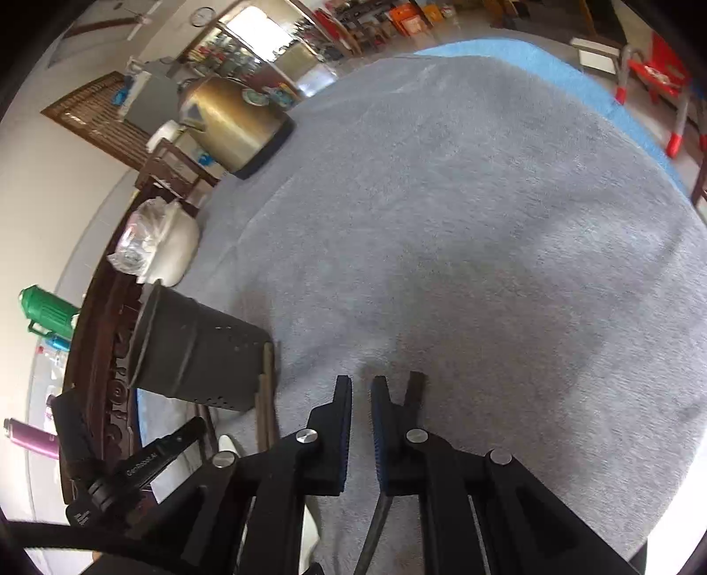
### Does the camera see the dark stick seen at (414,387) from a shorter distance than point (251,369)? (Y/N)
Y.

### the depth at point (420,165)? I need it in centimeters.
About 18.6cm.

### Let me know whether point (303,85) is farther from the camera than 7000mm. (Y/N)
N.

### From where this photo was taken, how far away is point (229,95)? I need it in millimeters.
Around 302mm.

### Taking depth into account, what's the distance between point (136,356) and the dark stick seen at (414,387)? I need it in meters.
Roughly 0.174m in a straight line.

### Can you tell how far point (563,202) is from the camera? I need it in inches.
Around 4.3in.

